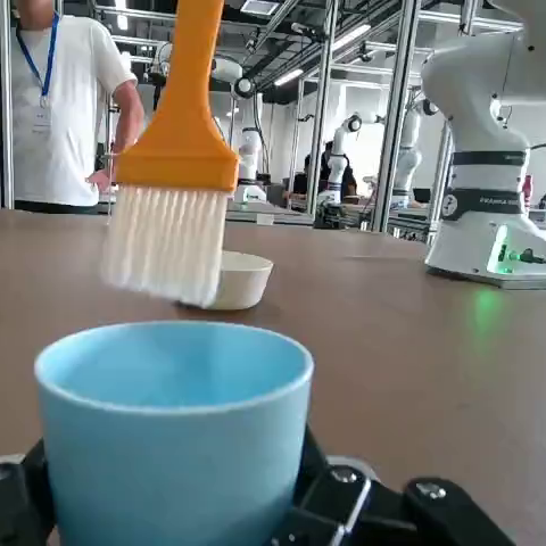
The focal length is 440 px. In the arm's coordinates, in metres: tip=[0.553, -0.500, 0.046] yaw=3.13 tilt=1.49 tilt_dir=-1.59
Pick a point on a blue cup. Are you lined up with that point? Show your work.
Blue cup: at (174, 444)
Going straight down, the gripper lands at: (185, 422)
Offset right in the image: about 0.001 m
Offset up in the image: about -0.064 m
Image right, in the arm's axes = (cos(yaw), sin(yaw)) = (cos(3.13), sin(3.13)) = (-1.000, 0.012)
Image up, in the arm's axes = (-sin(yaw), cos(yaw)) = (-0.012, -1.000)
Move = offset right * image right + offset up * image up = 0.001 * (-1.000, 0.012) + (-0.064) * (-0.012, -1.000) = (0.000, 0.064) m
Target = tip + move = (0.553, -0.500) + (0.000, 0.064) = (0.553, -0.436) m
Length of the move = sqrt(0.000^2 + 0.064^2) = 0.064 m
Lined up (within 0.02 m)? 0.064 >= 0.02, so no
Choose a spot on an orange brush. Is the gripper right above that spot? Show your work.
Orange brush: at (172, 159)
Going straight down, the gripper lands at: (185, 422)
Offset right in the image: about -0.012 m
Offset up in the image: about 0.043 m
Image right, in the arm's axes = (cos(yaw), sin(yaw)) = (cos(3.13), sin(3.13)) = (-1.000, 0.012)
Image up, in the arm's axes = (-sin(yaw), cos(yaw)) = (-0.012, -1.000)
Move = offset right * image right + offset up * image up = -0.012 * (-1.000, 0.012) + 0.043 * (-0.012, -1.000) = (0.011, -0.043) m
Target = tip + move = (0.553, -0.500) + (0.011, -0.043) = (0.564, -0.543) m
Length of the move = sqrt(0.011^2 + (-0.043)^2) = 0.044 m
Lined up (within 0.02 m)? 0.044 >= 0.02, so no
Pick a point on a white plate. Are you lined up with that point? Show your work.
White plate: at (241, 282)
Going straight down, the gripper lands at: (185, 422)
Offset right in the image: about 0.039 m
Offset up in the image: about 0.294 m
Image right, in the arm's axes = (cos(yaw), sin(yaw)) = (cos(3.13), sin(3.13)) = (-1.000, 0.012)
Image up, in the arm's axes = (-sin(yaw), cos(yaw)) = (-0.012, -1.000)
Move = offset right * image right + offset up * image up = 0.039 * (-1.000, 0.012) + 0.294 * (-0.012, -1.000) = (-0.043, -0.294) m
Target = tip + move = (0.553, -0.500) + (-0.043, -0.294) = (0.510, -0.794) m
Length of the move = sqrt((-0.043)^2 + (-0.294)^2) = 0.297 m
Lined up (within 0.02 m)? 0.297 >= 0.02, so no
